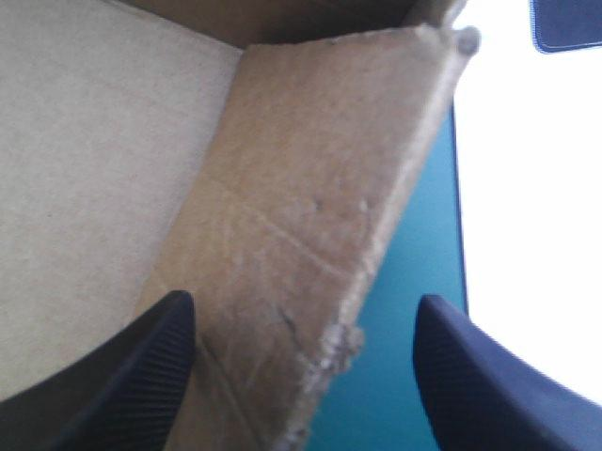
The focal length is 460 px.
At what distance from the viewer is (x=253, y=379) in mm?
106

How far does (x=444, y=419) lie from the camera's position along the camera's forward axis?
0.330 feet

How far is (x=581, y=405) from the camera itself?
7.3 centimetres

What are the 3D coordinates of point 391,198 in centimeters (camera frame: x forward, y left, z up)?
(9.1, -1.8, 0.1)

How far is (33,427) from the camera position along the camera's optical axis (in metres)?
0.062

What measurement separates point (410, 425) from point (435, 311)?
13.4 cm

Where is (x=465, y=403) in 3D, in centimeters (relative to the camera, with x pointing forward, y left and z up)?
(9.0, -3.2, -3.8)

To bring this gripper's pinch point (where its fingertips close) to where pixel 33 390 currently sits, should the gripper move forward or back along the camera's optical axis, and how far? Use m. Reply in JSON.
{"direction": "back", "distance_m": 0.048}

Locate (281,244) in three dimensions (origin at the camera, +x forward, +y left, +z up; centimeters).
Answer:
(11.6, 0.5, -1.0)

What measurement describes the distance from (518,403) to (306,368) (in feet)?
0.127

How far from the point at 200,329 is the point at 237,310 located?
21mm

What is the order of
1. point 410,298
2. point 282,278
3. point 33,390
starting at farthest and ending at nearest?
point 410,298 > point 282,278 > point 33,390

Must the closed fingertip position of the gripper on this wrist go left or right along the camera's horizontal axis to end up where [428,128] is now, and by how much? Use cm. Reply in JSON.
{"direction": "right", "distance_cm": 2.4}

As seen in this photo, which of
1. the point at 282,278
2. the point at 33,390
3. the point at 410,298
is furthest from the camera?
the point at 410,298

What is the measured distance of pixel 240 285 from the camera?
0.126 m

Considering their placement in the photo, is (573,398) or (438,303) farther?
(438,303)

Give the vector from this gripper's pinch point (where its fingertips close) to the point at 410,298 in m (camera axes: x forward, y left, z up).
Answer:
(0.091, -0.049, -0.011)

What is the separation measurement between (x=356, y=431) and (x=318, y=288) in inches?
5.78

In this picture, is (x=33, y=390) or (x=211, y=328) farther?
(x=211, y=328)

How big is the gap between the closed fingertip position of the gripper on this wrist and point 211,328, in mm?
27

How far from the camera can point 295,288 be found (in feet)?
0.344

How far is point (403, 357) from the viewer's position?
21.4 centimetres

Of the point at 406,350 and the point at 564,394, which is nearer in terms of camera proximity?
the point at 564,394

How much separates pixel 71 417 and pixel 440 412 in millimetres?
75

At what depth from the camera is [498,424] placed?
0.250 feet

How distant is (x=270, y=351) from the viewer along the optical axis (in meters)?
0.105
